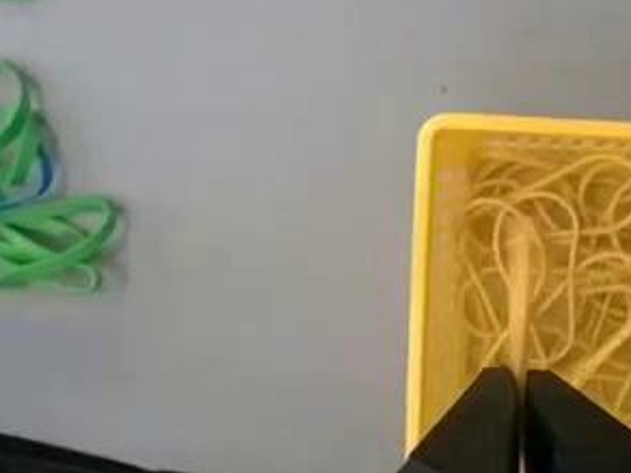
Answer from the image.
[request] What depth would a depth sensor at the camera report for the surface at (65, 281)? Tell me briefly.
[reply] 32.2 cm, roughly.
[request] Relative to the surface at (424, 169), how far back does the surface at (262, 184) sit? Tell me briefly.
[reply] About 7.5 cm.
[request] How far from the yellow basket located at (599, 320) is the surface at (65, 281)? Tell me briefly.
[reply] 22.3 cm or so.
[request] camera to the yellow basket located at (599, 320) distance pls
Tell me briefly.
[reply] Somewhere near 25.3 cm.
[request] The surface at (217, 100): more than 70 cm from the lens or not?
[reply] No.
